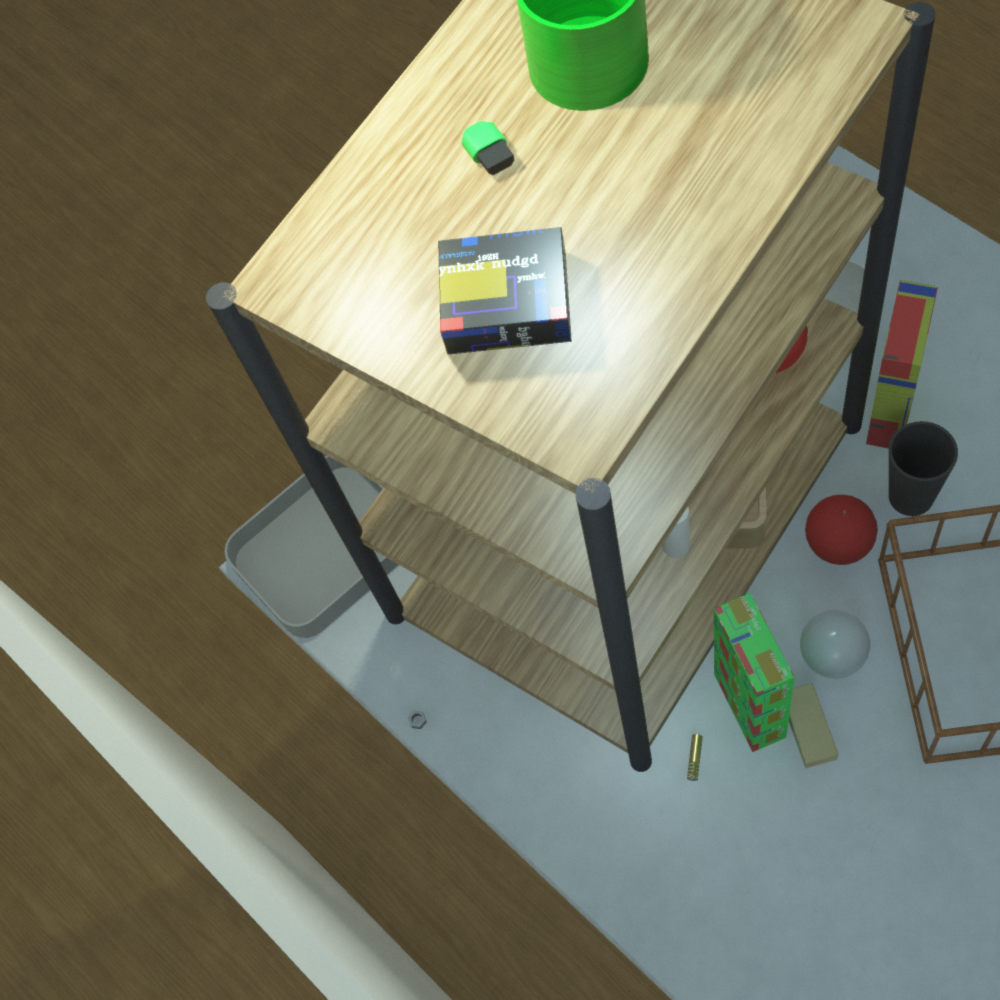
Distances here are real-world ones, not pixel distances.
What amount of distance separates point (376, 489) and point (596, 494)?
73.1cm

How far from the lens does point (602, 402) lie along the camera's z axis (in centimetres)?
92.4

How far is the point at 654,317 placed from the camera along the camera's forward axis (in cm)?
94.6

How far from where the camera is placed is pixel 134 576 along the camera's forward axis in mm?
2413

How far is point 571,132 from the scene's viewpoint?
3.345 ft

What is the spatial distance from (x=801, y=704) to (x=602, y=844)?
234 mm

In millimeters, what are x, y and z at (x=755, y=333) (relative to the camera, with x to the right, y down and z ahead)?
(201, -131, 1157)

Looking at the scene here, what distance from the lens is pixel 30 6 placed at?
9.880ft

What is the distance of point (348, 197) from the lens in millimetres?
1021

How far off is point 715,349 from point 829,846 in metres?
0.51

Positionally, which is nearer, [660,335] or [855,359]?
[660,335]

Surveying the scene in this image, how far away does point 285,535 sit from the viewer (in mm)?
1593

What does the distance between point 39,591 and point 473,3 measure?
1.62 meters

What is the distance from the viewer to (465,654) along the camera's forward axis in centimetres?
150.1

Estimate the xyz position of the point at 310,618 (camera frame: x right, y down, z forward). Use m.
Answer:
(-0.199, 0.124, 1.547)

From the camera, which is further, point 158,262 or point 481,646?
point 158,262

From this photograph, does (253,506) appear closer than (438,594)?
No

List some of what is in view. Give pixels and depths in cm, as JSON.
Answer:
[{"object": "block", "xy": [811, 727], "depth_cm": 140.8}, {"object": "cup", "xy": [919, 460], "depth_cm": 149.4}]
